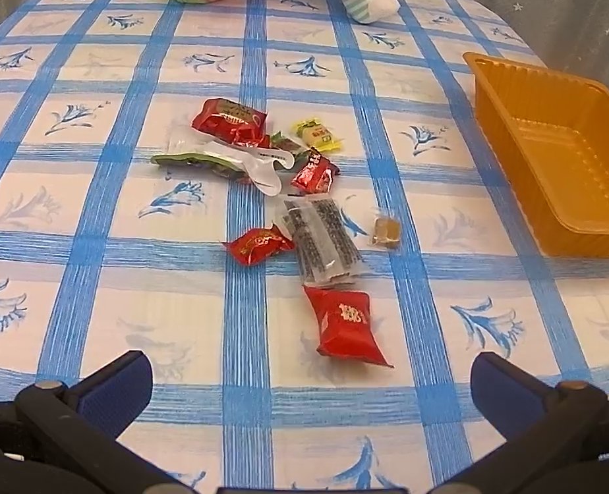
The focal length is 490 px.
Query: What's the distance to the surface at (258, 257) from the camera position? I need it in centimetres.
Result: 33.7
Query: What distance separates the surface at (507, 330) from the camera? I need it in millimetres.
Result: 336
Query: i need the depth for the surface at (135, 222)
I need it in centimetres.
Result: 35.7
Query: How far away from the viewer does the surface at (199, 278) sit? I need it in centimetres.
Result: 33.2
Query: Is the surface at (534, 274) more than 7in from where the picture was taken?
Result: Yes.
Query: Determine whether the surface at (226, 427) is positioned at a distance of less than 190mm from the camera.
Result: No.
